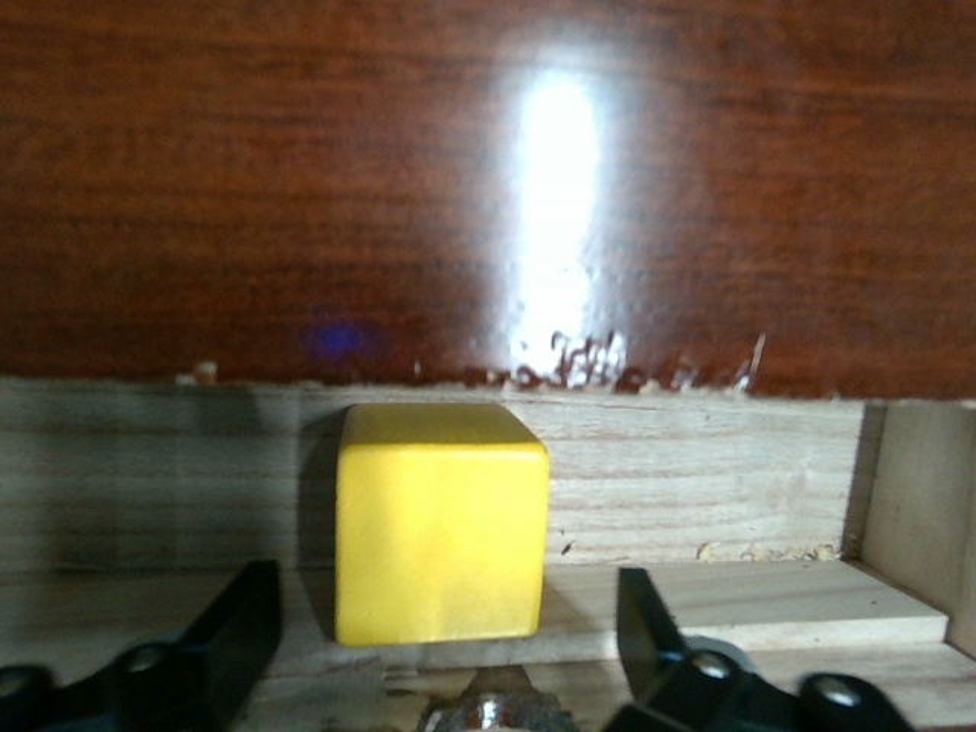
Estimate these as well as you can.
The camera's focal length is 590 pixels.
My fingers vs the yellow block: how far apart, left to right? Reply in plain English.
The lateral offset of the yellow block from the gripper fingertips is 1 millimetre to the left.

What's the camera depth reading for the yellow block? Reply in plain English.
The distance between the lens and the yellow block is 139 millimetres.

